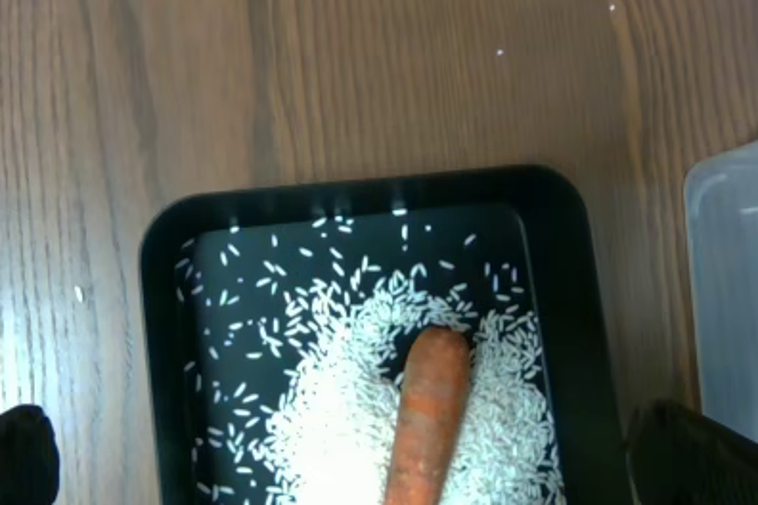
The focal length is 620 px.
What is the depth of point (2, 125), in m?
0.27
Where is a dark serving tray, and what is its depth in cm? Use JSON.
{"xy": [515, 205], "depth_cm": 29.9}
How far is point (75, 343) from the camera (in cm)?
26.4
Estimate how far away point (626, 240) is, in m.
0.32
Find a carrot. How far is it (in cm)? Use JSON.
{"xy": [439, 358], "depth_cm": 26.4}
